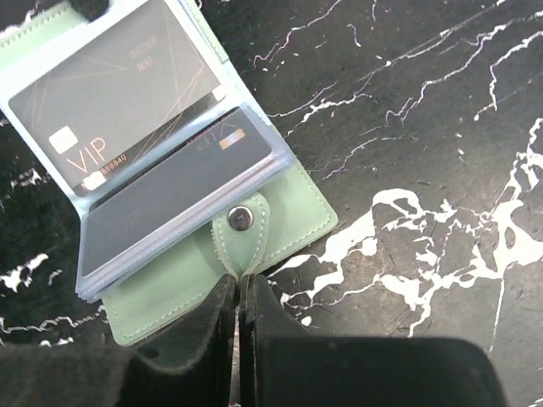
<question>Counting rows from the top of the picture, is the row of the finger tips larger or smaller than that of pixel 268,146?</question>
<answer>Larger.</answer>
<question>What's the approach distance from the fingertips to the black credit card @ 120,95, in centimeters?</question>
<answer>8.1 centimeters.</answer>
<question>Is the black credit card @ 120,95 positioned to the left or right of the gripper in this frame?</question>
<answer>Left.</answer>
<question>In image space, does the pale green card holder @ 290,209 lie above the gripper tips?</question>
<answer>Yes.</answer>
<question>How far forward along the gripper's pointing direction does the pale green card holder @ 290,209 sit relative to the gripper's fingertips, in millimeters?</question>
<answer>31 millimeters.</answer>
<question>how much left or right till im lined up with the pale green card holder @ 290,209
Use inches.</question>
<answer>0.8 inches right.</answer>
